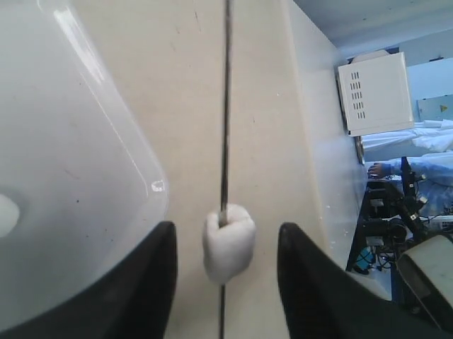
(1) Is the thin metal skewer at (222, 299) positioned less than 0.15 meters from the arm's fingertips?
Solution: no
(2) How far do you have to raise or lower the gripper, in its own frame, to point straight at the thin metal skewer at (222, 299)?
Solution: 0.197 meters down
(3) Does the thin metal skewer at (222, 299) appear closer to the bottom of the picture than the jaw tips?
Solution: yes
